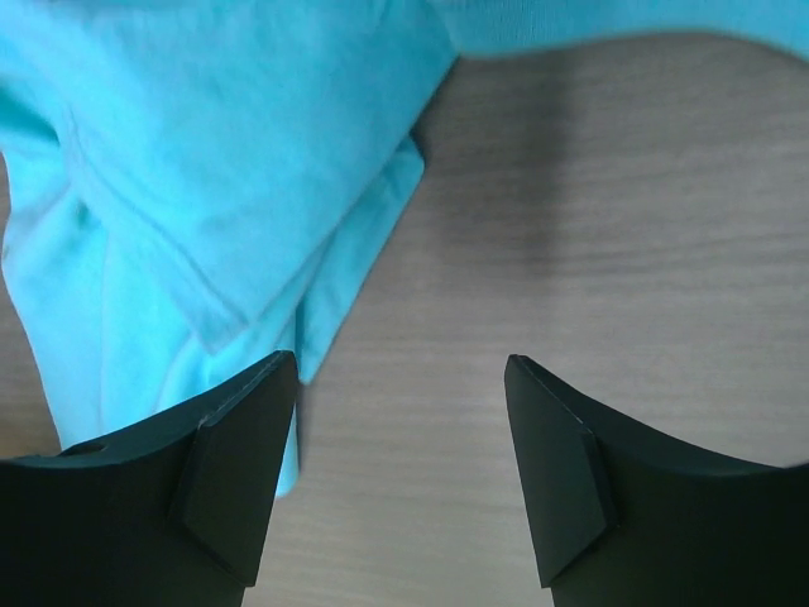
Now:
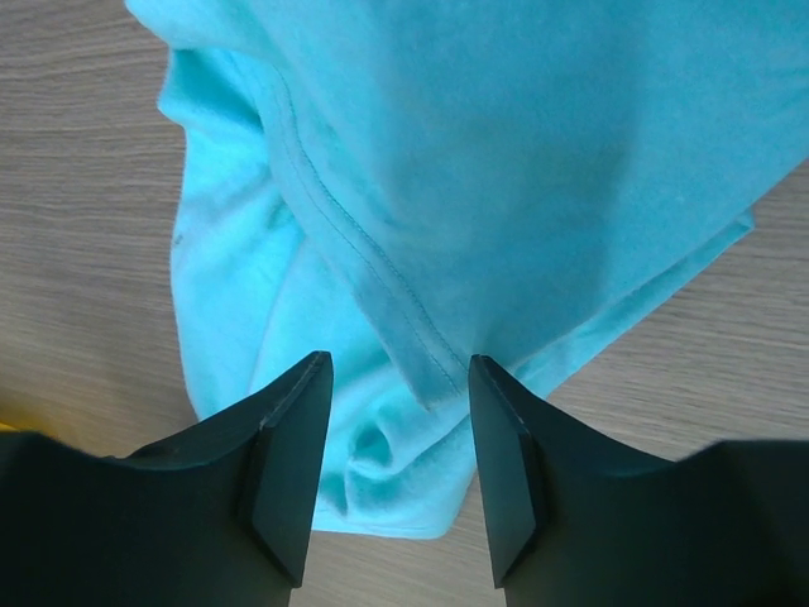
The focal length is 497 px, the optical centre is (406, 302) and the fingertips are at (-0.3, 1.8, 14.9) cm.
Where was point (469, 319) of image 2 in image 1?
[233, 275]
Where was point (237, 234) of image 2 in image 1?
[55, 238]
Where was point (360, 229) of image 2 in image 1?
[140, 212]
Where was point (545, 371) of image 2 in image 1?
[323, 313]
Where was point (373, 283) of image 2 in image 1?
[162, 258]
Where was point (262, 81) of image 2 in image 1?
[50, 101]
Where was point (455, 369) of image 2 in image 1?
[228, 316]
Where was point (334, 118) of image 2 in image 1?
[96, 123]
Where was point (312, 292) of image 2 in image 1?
[128, 279]
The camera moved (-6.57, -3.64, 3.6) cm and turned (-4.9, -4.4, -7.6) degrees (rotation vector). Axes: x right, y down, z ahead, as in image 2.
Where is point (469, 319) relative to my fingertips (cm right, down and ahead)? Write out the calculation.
Same point in image 1: (233, 275)
Lens distortion: small
Corrected for the turn = (233, 275) rotated by (4.9, 4.4, 7.6) degrees = (281, 213)
Shift in x = 281 - 469 = -188 px
Pixels from centre = 281 - 406 = -125 px
Depth = (focal length * move right - pixels from centre * move ahead) / shift = (497 * (-6.57) - (-125) * 3.6) / (-188) = (-3265.29 - (-450)) / (-188) = -2815.29 / (-188) = 15.0 cm
Right of the camera = (x - centre x) * depth / focal length = (469 - 406) * 15.0 / 497 = 1.9 cm
Down from the camera = (y - centre y) * depth / focal length = (319 - 302) * 15.0 / 497 = 0.5 cm
Offset = (right, down, depth) - fingertips = (1.9, 0.5, 15.0) - (-0.3, 1.8, 14.9) = (2.2, -1.3, 0.1) cm
Would closing now pinch that exact spot? maybe
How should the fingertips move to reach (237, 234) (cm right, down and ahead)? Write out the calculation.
Same point in image 1: (55, 238)
Lens distortion: small
Corrected for the turn = (55, 238) rotated by (4.9, 4.4, 7.6) degrees = (117, 156)
Shift in x = 117 - 237 = -120 px
Pixels from centre = 117 - 406 = -289 px
Depth = (focal length * move right - pixels from centre * move ahead) / shift = (497 * (-6.57) - (-289) * 3.6) / (-120) = (-3265.29 - (-1040.4)) / (-120) = -2224.89 / (-120) = 18.5 cm
Right of the camera = (x - centre x) * depth / focal length = (237 - 406) * 18.5 / 497 = -6.3 cm
Down from the camera = (y - centre y) * depth / focal length = (234 - 302) * 18.5 / 497 = -2.5 cm
Offset = (right, down, depth) - fingertips = (-6.3, -2.5, 18.5) - (-0.3, 1.8, 14.9) = (-6.0, -4.3, 3.6) cm
Would closing now pinch that exact spot? no
